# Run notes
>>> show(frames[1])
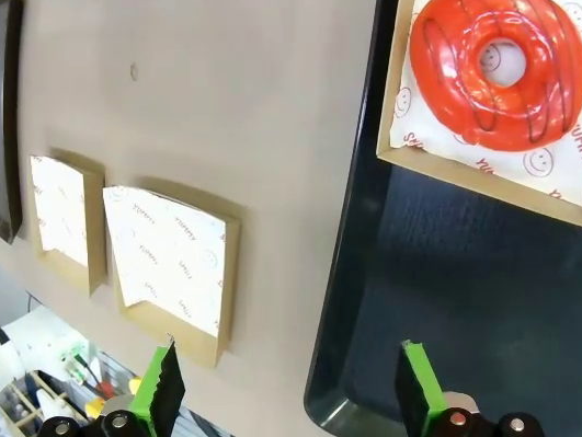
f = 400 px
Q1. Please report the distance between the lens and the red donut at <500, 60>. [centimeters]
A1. 17.7

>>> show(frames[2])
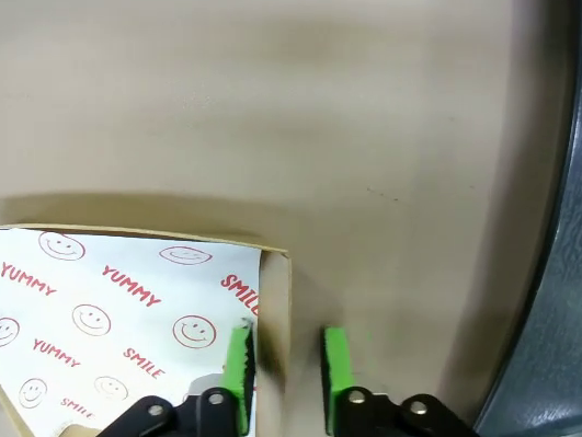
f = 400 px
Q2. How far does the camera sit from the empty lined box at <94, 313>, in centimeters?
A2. 14.9

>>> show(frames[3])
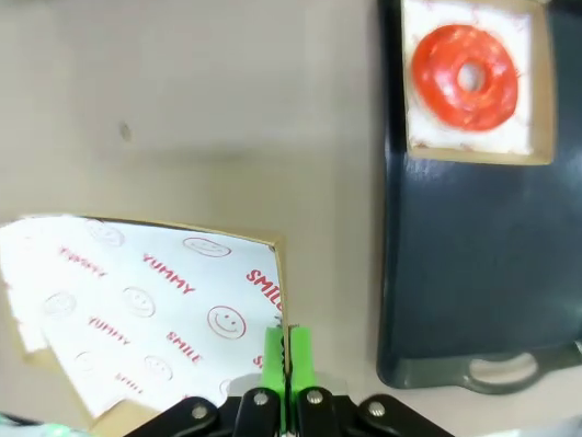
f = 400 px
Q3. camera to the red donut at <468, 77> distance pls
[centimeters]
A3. 27.9

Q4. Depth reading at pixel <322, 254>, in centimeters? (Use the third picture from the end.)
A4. 28.3

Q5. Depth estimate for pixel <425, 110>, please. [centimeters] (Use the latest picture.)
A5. 28.5

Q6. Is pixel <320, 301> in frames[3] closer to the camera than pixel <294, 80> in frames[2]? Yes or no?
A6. no

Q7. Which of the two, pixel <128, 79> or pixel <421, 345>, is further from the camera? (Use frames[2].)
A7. pixel <421, 345>

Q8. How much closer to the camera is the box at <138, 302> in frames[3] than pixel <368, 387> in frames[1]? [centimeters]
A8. 12.6

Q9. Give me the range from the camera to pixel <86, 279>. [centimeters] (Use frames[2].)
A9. 13.8

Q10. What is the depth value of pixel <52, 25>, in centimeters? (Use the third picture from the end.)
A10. 37.3

